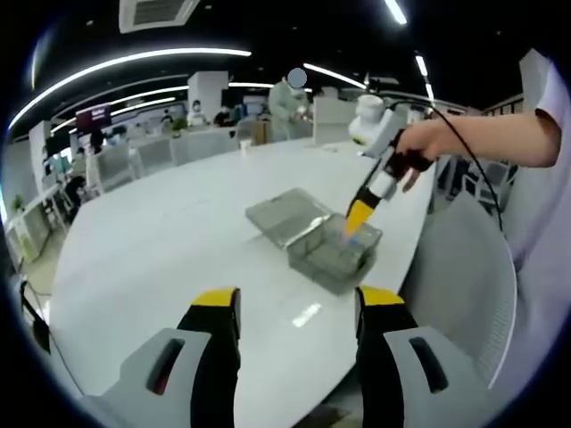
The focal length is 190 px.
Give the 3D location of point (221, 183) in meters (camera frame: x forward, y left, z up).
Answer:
(0.713, 0.283, 0.096)

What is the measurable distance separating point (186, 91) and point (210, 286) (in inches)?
238.86

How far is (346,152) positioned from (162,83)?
18.894 ft

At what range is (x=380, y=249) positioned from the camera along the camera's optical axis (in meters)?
0.376

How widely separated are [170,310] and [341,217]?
38.7 centimetres

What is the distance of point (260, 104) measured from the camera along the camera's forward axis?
4643mm

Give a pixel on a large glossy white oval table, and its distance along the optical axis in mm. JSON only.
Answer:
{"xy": [169, 241], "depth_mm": 388}

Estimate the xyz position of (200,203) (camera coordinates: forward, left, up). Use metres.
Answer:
(0.558, 0.297, 0.012)

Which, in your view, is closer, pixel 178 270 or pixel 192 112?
pixel 178 270

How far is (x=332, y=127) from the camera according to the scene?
1383 mm

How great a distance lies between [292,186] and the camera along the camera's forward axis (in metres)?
0.670

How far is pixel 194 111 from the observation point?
10.494 ft

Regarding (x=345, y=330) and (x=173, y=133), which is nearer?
(x=345, y=330)

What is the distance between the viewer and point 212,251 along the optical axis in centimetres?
36.9

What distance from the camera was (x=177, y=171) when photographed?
899 millimetres

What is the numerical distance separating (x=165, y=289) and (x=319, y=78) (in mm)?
5829

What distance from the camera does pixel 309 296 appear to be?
11.06 inches
